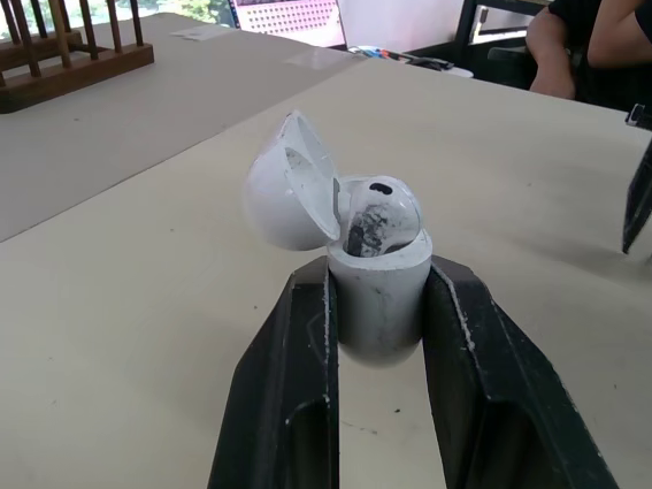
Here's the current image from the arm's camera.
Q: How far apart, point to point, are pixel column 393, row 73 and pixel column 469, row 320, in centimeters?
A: The estimated distance from pixel column 469, row 320 to pixel column 393, row 73 is 55.8 cm.
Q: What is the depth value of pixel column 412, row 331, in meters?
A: The range from the camera to pixel column 412, row 331 is 0.087 m.
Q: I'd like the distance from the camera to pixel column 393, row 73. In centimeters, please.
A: Pixel column 393, row 73 sits 57.4 cm from the camera.
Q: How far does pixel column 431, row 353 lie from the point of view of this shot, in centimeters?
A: The distance from the camera to pixel column 431, row 353 is 8.1 cm.
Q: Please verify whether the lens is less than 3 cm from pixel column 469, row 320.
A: no
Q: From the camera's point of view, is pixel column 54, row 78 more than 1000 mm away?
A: no
